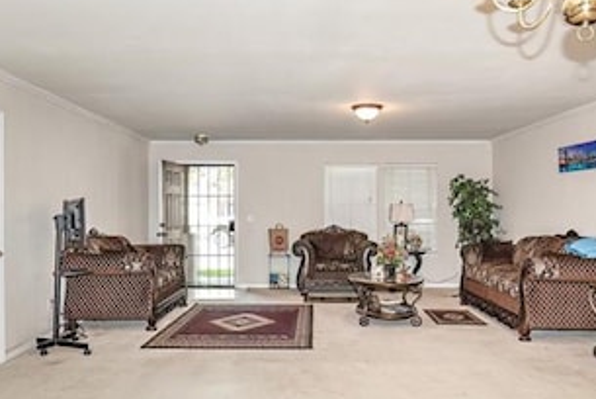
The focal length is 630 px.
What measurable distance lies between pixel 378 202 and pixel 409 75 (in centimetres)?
483

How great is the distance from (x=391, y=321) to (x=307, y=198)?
142 inches

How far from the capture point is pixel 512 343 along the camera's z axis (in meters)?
5.86

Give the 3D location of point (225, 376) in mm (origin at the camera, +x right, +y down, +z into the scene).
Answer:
(-539, 1310, 4559)

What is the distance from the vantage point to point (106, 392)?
4.15 metres

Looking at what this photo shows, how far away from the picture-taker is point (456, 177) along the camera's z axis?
10.1 m

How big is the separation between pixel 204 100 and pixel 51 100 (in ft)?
4.95

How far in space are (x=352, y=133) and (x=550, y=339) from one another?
4253 mm

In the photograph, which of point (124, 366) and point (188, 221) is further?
point (188, 221)

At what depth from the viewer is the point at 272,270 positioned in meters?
10.1

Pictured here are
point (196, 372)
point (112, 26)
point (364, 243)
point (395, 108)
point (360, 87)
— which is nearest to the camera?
point (112, 26)

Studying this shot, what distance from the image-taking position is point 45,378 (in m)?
4.50

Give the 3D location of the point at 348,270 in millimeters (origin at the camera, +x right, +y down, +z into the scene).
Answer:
(686, 996, 8682)

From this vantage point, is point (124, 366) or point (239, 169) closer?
point (124, 366)

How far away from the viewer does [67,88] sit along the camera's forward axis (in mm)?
5842

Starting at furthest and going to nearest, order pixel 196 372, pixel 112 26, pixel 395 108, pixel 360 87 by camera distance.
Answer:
pixel 395 108 > pixel 360 87 > pixel 196 372 > pixel 112 26

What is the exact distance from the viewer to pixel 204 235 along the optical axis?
10.3m

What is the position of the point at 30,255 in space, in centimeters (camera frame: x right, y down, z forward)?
(-246, 51, 562)

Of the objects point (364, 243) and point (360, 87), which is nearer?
point (360, 87)

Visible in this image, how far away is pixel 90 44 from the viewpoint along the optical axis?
4.30 metres

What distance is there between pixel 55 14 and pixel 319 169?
673 centimetres

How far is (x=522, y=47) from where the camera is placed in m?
4.62

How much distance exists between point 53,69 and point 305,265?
465 cm
